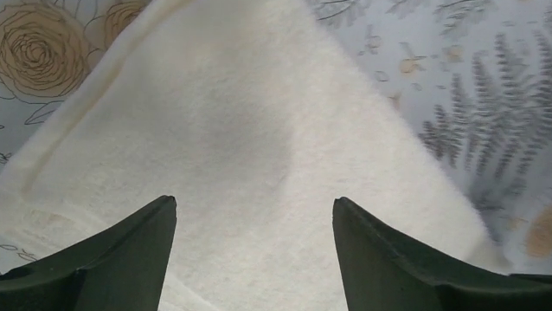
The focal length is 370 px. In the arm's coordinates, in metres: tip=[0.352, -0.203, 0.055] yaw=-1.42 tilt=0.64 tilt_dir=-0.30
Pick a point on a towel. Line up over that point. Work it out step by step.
Towel: pixel (227, 114)
Spot straight below the gripper: (225, 166)
Gap right in the picture ≈ 0.002 m
Gap up in the picture ≈ 0.028 m
Picture right, in the arm's axes = (cos(yaw), sin(yaw)) = (cos(-1.42), sin(-1.42)) = (0.150, -0.989)
Picture up, in the arm's axes = (-sin(yaw), cos(yaw)) = (0.989, 0.150)
Move = gap right * picture right + gap up * picture up = 0.002 * (0.150, -0.989) + 0.028 * (0.989, 0.150) = (0.028, 0.002) m
Target = tip + move = (0.352, -0.203) + (0.028, 0.002) = (0.380, -0.201) m
Distance to move = sqrt(0.028^2 + 0.002^2) = 0.028 m
Lined up already (within 0.02 m)? 0.028 >= 0.02, so no
